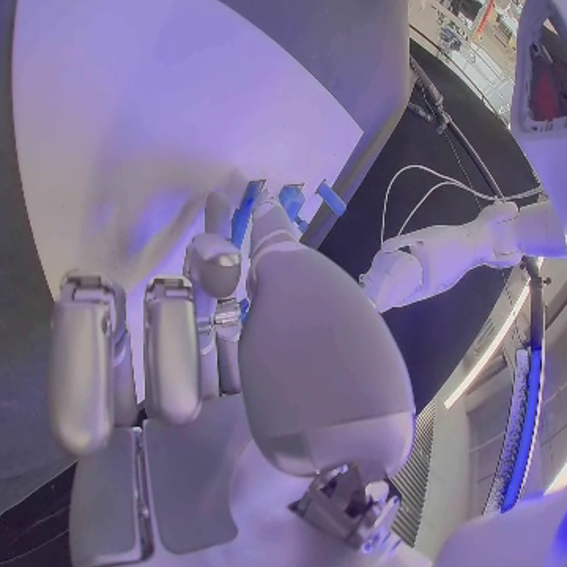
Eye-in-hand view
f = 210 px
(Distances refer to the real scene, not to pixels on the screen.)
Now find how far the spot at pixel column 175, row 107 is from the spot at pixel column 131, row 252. About 2.6 inches, straight-line.
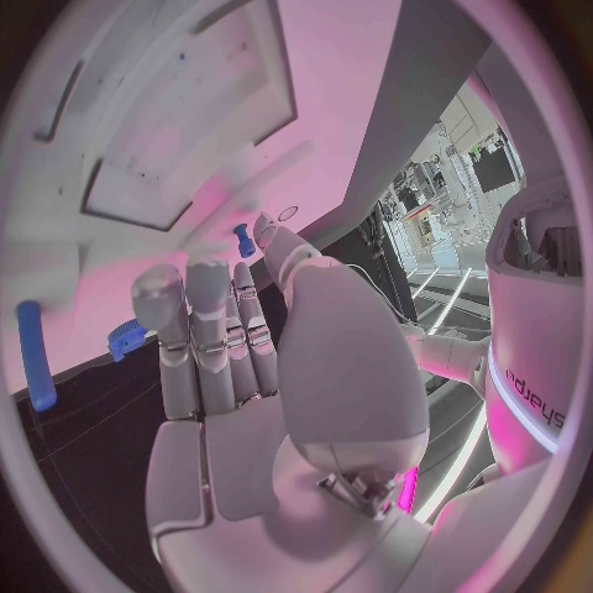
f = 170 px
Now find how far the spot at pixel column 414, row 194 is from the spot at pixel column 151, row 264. About 144.6 inches, straight-line.
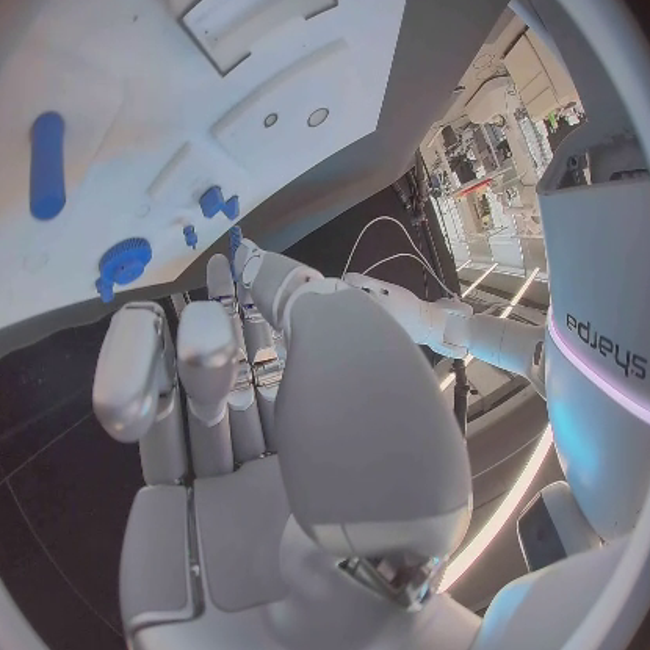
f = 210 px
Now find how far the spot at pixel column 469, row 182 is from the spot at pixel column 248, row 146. About 132.8 inches, straight-line.
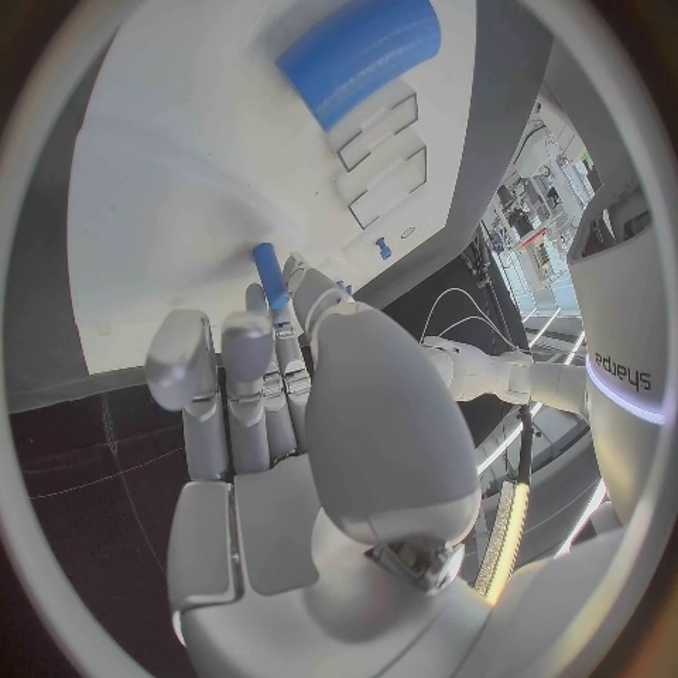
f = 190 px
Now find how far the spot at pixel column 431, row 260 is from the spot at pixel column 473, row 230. About 6.2 inches, straight-line.
